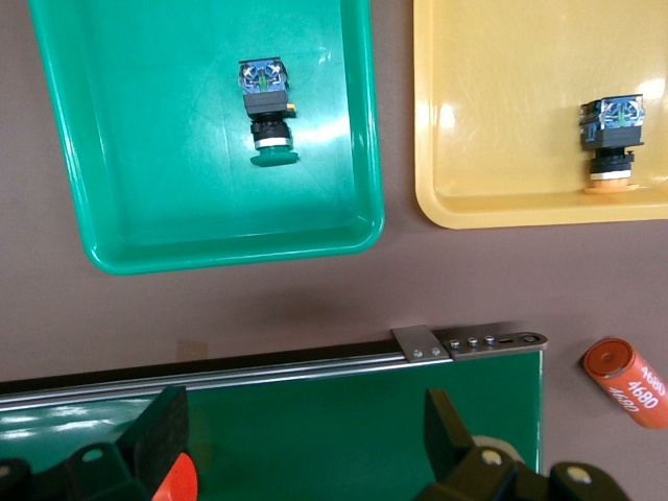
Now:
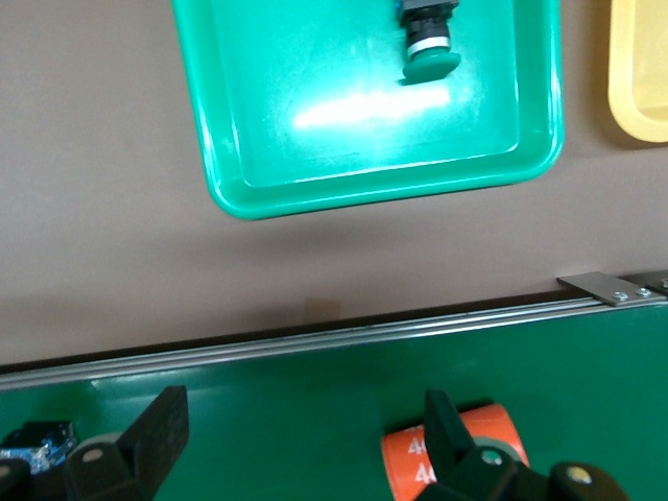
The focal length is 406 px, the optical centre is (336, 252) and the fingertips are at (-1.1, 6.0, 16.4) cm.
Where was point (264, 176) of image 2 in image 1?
[139, 237]
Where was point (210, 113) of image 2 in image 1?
[86, 183]
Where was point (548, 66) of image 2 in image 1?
[369, 163]
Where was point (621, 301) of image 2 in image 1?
[416, 358]
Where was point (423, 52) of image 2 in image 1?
[265, 149]
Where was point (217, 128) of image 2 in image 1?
[94, 196]
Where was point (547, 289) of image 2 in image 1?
[382, 338]
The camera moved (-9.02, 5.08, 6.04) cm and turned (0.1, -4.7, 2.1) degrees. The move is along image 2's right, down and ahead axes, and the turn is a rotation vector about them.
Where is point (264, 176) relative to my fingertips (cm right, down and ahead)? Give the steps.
Same point in image 1: (139, 237)
Lens distortion: small
Without the rotation = (139, 237) rotated by (-0.1, 4.7, -2.1) degrees = (178, 245)
Shift in x = 178 - 264 = -86 px
Pixels from centre = 178 - 336 = -158 px
Depth = (focal length * move right - pixels from centre * move ahead) / shift = (406 * (-9.02) - (-158) * 6.04) / (-86) = (-3662.12 - (-954.32)) / (-86) = -2707.8 / (-86) = 31.5 cm
Right of the camera = (x - centre x) * depth / focal length = (264 - 336) * 31.5 / 406 = -5.6 cm
Down from the camera = (y - centre y) * depth / focal length = (176 - 252) * 31.5 / 406 = -5.9 cm
Offset = (right, down, depth) - fingertips = (-5.6, -5.9, 31.5) - (-1.1, 6.0, 16.4) = (-4.5, -11.9, 15.1) cm
If I closed now, would that point be between the fingertips? no
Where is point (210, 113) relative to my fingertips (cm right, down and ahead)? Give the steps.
Same point in image 1: (86, 183)
Lens distortion: small
Without the rotation = (86, 183) rotated by (-0.1, 4.7, -2.1) degrees = (128, 195)
Shift in x = 128 - 210 = -82 px
Pixels from centre = 128 - 336 = -208 px
Depth = (focal length * move right - pixels from centre * move ahead) / shift = (406 * (-9.02) - (-208) * 6.04) / (-82) = (-3662.12 - (-1256.32)) / (-82) = -2405.8 / (-82) = 29.3 cm
Right of the camera = (x - centre x) * depth / focal length = (210 - 336) * 29.3 / 406 = -9.1 cm
Down from the camera = (y - centre y) * depth / focal length = (113 - 252) * 29.3 / 406 = -10.0 cm
Offset = (right, down, depth) - fingertips = (-9.1, -10.0, 29.3) - (-1.1, 6.0, 16.4) = (-8.0, -16.0, 12.9) cm
If I closed now, would that point be between the fingertips? no
